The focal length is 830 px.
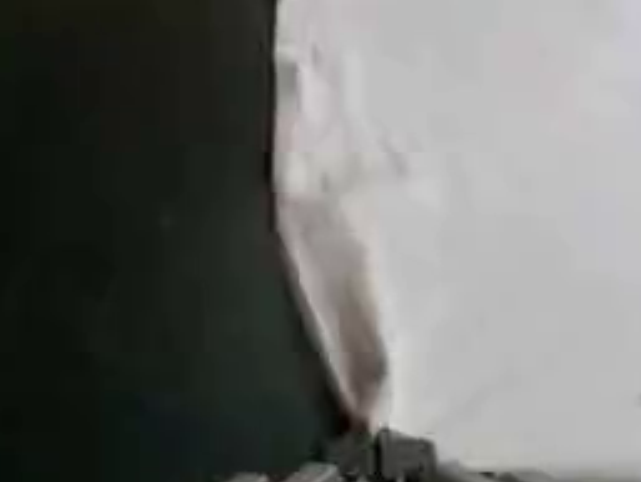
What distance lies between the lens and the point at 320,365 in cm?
25.3

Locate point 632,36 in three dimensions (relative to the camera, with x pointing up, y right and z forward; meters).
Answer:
(0.124, 0.190, 0.499)

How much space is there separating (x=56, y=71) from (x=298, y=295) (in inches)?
6.65

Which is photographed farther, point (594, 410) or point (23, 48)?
point (23, 48)

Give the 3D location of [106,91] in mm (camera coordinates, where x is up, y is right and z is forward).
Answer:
(65, -93, 359)

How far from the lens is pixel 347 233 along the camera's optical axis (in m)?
0.304

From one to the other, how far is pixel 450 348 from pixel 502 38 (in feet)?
0.845

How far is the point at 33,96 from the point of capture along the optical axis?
34.6cm

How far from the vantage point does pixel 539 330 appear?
0.919 feet

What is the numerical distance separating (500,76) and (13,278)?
27.3 cm

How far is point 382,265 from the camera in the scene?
0.294 m

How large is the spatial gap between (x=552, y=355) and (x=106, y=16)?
0.277 meters

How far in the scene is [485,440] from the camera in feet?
0.779

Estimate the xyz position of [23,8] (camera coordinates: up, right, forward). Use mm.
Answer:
(113, -145, 404)

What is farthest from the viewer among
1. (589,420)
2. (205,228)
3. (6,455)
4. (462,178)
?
(462,178)

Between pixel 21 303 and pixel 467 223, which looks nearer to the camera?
pixel 21 303

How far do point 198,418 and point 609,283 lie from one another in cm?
16.7

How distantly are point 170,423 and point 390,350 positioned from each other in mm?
74

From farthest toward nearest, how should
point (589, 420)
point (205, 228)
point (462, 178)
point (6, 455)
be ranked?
point (462, 178)
point (205, 228)
point (589, 420)
point (6, 455)

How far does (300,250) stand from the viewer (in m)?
0.293

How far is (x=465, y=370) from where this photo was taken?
26.0 centimetres

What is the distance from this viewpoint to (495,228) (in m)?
0.325

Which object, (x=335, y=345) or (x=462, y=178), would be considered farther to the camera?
(x=462, y=178)
